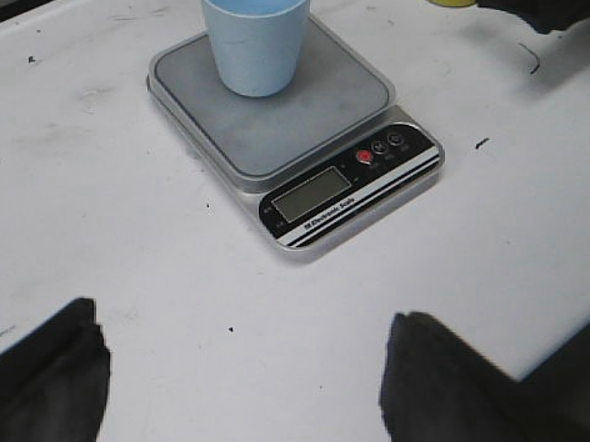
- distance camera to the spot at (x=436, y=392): 99 millimetres
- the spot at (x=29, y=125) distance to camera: 470 millimetres
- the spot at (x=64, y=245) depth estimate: 414 millimetres
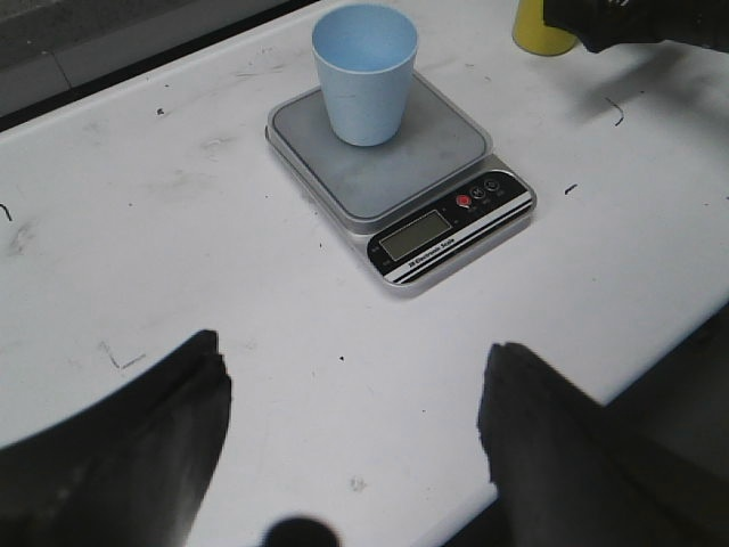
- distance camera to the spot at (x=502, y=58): 564 millimetres
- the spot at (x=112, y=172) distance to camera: 484 millimetres
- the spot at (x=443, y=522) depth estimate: 330 millimetres
